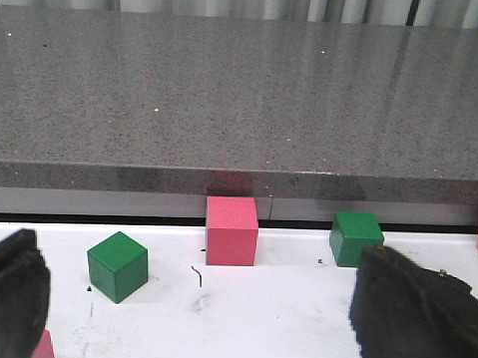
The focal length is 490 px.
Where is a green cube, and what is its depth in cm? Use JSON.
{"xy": [118, 260], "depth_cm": 52.7}
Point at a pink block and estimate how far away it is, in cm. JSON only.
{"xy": [232, 215], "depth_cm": 58.0}
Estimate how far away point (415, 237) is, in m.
0.652
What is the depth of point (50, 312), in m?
0.526
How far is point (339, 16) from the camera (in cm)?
116.6
